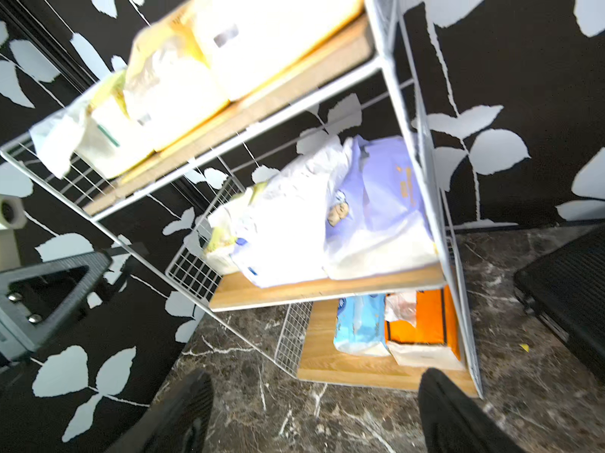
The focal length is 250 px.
**How far are the spot at pixel column 585, row 125 and the light blue pack near column 360, row 326 from each other? Roughly is fine. Don't use digits.**
four hundred one millimetres

**How far are the orange box near column 420, row 326 and the spot at pixel column 376, row 366 from each other? Roughly is fine. Don't use digits.**
one hundred sixteen millimetres

**How far are the spot at pixel column 38, row 70 and the spot at pixel column 485, row 42 from each other? Roughly is fine. Don't use digits.**
eight hundred sixty millimetres

**How far are the spot at pixel column 328, row 366 and the spot at pixel column 349, row 393 from each other? Roughly is fine. Don't use digits.**
fifty-four millimetres

**Is the camera closer to the orange box near column 420, row 326 than to the light blue pack near column 360, row 326? Return a boolean.**
true

